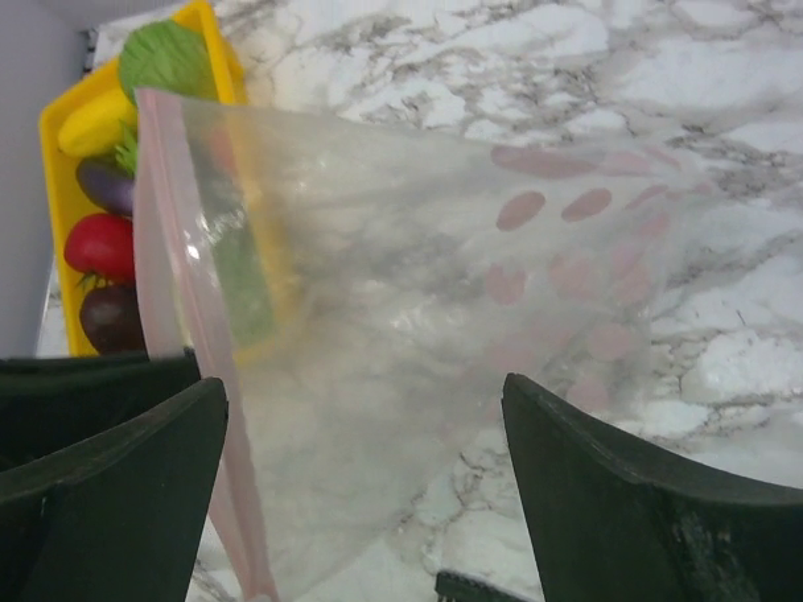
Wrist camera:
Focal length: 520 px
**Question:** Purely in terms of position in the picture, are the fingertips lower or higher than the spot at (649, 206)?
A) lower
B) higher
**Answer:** A

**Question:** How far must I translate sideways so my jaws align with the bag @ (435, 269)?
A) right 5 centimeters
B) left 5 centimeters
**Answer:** A

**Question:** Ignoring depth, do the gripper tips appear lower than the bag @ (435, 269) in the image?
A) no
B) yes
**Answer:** B

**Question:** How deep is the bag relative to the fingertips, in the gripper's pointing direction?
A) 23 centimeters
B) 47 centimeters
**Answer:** A

